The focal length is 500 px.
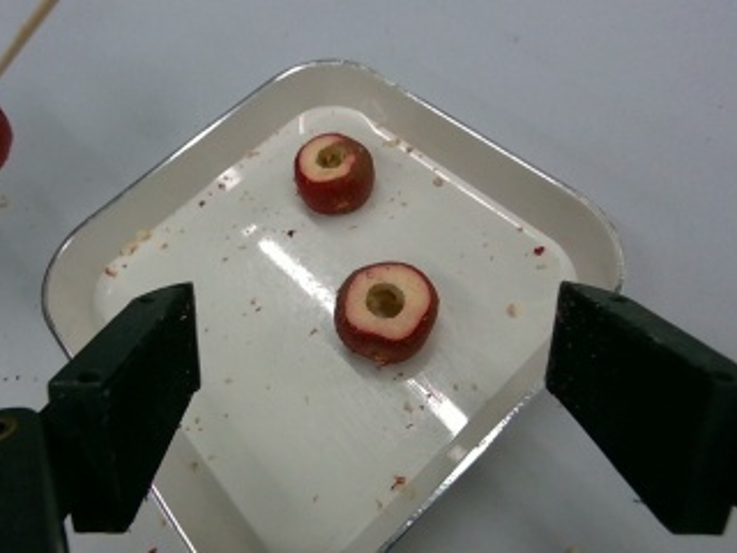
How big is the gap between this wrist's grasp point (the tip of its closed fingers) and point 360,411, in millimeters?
52

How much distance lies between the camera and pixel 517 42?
0.722 ft

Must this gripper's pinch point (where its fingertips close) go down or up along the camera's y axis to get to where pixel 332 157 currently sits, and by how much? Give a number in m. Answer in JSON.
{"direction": "up", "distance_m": 0.050}

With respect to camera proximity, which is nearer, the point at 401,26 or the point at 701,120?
the point at 701,120

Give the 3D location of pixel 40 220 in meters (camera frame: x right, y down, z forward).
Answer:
(-0.143, -0.025, 0.206)

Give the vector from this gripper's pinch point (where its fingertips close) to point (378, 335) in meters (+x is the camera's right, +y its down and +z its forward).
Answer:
(0.003, 0.010, 0.028)

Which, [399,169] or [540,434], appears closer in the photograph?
[540,434]

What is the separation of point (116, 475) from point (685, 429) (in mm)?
77

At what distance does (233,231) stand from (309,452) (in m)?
0.087

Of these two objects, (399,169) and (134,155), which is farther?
(134,155)

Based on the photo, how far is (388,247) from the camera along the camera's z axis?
0.579ft

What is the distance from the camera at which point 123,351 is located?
6.8 centimetres

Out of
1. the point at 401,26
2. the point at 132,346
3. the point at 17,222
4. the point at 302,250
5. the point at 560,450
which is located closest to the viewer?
the point at 132,346

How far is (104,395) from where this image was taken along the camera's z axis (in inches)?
2.38

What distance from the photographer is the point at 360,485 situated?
0.142 metres

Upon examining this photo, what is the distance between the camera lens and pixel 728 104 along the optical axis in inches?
7.57

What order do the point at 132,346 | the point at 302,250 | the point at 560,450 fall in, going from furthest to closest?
1. the point at 302,250
2. the point at 560,450
3. the point at 132,346

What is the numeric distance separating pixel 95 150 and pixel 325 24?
0.413 feet

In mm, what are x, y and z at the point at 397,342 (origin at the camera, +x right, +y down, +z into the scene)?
(8, 18, 141)

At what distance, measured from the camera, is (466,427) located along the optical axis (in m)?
0.146

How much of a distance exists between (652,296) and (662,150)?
59mm

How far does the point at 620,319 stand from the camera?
84 mm

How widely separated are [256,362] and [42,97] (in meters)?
0.198

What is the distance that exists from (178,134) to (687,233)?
0.662 feet

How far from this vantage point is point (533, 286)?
0.538ft

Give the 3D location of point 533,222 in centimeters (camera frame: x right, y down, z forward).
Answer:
(5.5, -1.8, 17.3)

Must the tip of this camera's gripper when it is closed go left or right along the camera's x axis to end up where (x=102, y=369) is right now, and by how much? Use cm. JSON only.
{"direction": "left", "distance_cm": 3.5}
